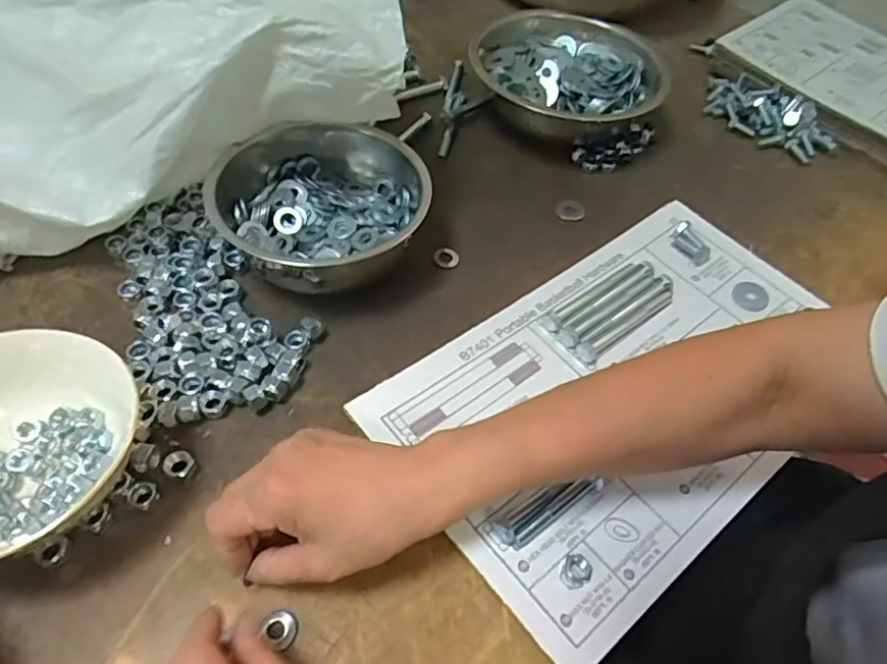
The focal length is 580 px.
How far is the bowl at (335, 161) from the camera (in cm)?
48.9
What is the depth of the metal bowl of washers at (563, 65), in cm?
62.9
